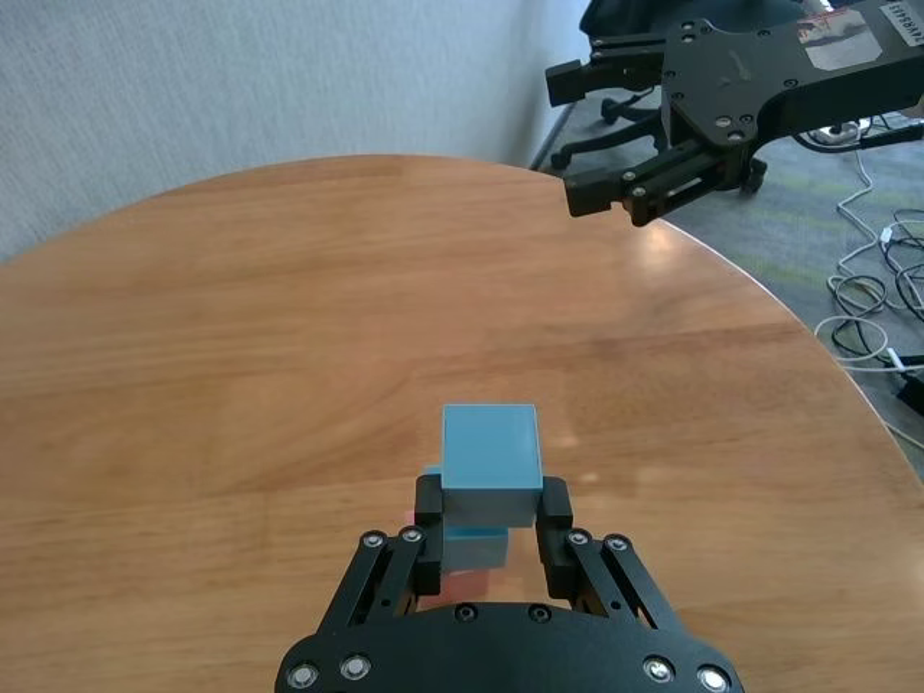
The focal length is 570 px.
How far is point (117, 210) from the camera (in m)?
0.438
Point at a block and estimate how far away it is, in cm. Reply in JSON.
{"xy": [493, 461], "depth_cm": 17.2}
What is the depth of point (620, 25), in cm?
144.4
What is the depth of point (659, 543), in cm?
25.4
